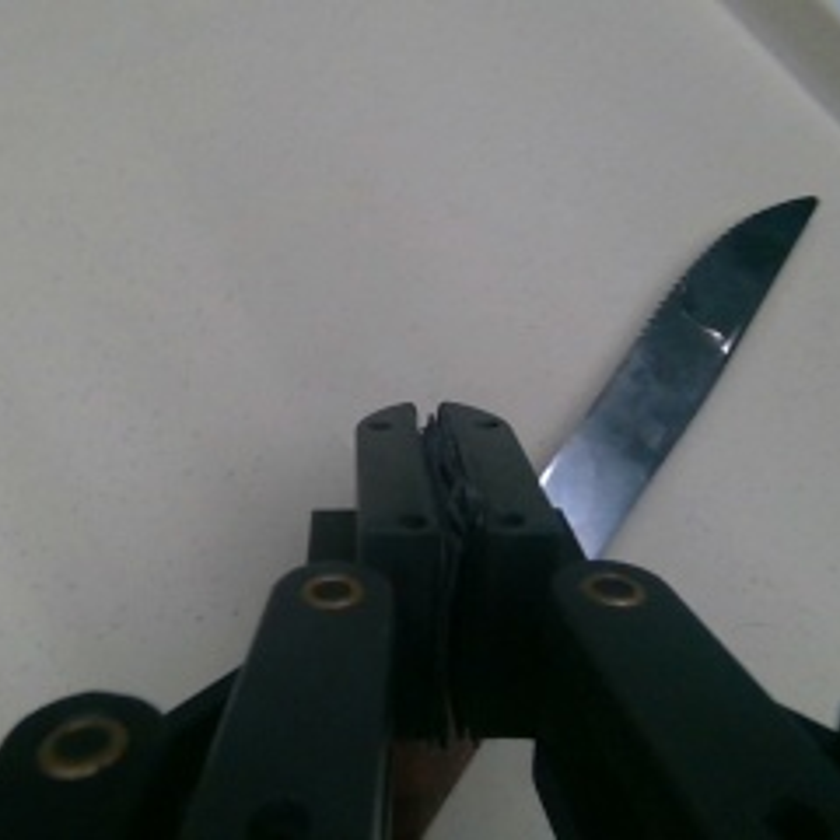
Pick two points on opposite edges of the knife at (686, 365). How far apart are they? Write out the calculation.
Physical span ≈ 1.5 cm
Edge pixels: (640, 334), (712, 383)
Apparent span = √((712 - 640)² + (383 - 334)²) = 87 px
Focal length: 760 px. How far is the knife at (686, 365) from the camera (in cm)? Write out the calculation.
Distance from the camera = focal length × physical span / apparent span = 760 × 1.5 / 87 = 13.1 cm
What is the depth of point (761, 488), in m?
0.129
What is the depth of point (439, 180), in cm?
14.5
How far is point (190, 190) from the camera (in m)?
0.135
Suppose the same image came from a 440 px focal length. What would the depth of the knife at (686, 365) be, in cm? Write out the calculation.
Distance from the camera = focal length × physical span / apparent span = 440 × 1.5 / 87 = 7.6 cm
